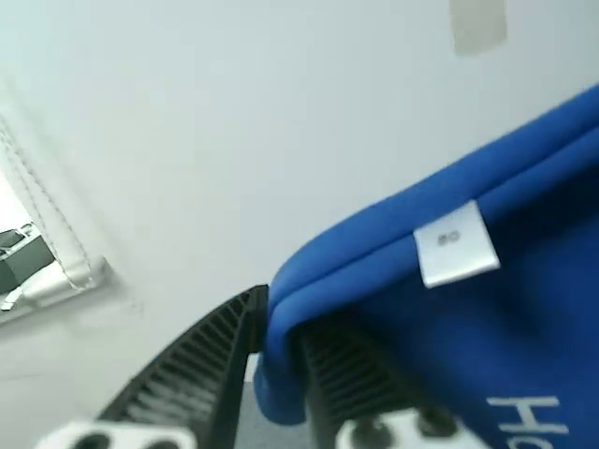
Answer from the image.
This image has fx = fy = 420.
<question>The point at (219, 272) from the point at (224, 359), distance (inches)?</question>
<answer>roughly 19.7 in</answer>
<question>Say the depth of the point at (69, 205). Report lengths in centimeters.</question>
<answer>Looks like 55.0 cm.</answer>
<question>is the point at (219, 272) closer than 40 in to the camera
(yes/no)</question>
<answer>yes</answer>
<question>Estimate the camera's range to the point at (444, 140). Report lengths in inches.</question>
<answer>Somewhere near 20.9 in.</answer>
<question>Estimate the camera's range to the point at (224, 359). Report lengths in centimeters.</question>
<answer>It's 9.8 cm away.</answer>
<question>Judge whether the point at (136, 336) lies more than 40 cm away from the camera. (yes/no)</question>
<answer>yes</answer>
